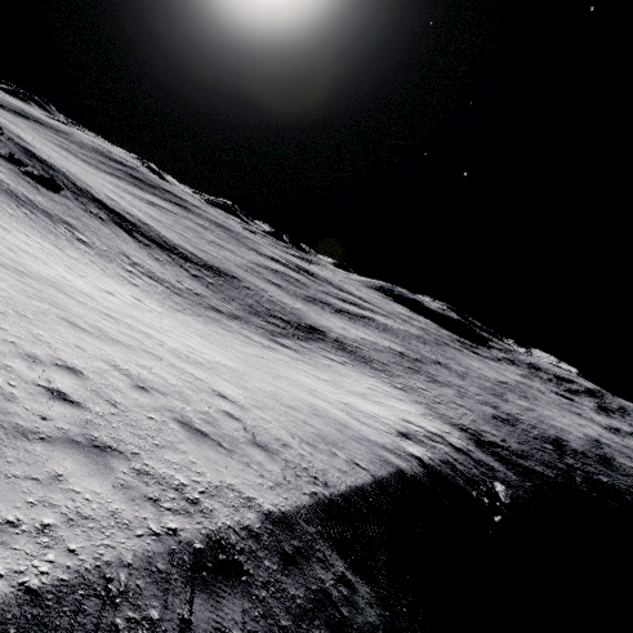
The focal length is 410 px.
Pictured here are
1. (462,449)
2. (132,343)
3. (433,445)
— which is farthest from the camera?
(462,449)

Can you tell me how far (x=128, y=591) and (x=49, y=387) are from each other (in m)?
3.37

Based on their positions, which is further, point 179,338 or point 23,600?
point 179,338

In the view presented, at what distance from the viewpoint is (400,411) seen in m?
28.8

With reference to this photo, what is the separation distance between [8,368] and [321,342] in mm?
37910

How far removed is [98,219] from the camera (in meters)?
38.5

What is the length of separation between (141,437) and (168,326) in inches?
498

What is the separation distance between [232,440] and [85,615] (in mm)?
5020

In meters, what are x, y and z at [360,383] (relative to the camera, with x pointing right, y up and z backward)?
(3.66, -5.55, -33.37)

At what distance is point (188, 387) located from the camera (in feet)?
31.9

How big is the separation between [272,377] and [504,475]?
20.6 m

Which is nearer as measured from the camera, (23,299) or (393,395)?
(23,299)

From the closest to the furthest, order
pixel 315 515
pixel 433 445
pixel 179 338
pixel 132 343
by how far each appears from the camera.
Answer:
pixel 315 515 → pixel 132 343 → pixel 179 338 → pixel 433 445

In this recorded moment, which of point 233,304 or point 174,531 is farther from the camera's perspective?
point 233,304

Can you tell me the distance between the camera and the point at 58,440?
5.04 meters

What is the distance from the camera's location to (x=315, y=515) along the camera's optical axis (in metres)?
7.75

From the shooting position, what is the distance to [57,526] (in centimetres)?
385

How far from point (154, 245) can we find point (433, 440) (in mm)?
33674

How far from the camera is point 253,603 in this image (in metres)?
4.88

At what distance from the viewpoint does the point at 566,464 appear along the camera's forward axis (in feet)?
137

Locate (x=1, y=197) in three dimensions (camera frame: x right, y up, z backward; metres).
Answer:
(-18.06, 6.78, -25.48)

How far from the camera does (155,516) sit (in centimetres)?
478

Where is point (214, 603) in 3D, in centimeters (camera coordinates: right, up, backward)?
(-109, -311, -443)
